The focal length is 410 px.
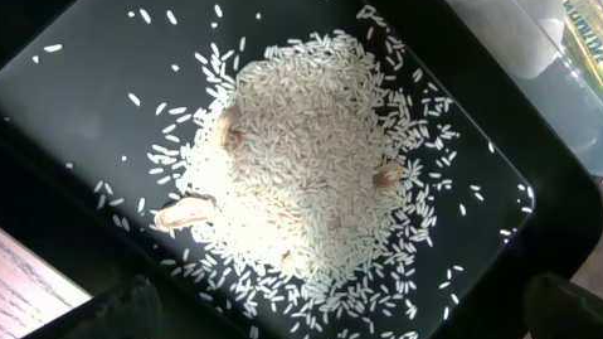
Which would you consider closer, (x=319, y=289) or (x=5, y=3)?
(x=5, y=3)

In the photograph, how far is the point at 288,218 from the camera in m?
0.211

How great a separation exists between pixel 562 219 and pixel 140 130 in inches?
9.02

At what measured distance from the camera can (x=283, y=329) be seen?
21.9 centimetres

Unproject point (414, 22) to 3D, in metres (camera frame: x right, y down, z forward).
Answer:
(0.057, -0.074, 0.198)

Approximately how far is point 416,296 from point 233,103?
0.475ft

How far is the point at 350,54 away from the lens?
20.8 cm

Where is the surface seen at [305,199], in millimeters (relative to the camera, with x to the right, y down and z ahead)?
(2, 15, 211)

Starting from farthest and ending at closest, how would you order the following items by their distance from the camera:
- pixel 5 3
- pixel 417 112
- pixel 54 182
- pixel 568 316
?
pixel 417 112 → pixel 54 182 → pixel 5 3 → pixel 568 316

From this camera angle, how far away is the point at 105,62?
0.193 meters

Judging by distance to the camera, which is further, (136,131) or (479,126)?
(479,126)

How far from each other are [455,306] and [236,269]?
0.127 meters

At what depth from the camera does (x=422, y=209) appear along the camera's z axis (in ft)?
0.731

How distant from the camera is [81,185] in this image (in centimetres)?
19.7

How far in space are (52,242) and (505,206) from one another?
226 mm

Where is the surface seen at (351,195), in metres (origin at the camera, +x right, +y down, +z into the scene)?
(0.027, 0.014, 0.215)

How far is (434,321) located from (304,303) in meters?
0.078

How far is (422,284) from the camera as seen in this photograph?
0.228 m

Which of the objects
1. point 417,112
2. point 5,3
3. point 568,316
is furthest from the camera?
point 417,112

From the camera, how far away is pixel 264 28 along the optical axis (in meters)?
0.201

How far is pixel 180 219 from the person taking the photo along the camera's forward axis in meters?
0.204

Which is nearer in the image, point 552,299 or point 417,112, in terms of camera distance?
point 552,299

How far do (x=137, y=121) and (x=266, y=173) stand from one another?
0.064 meters
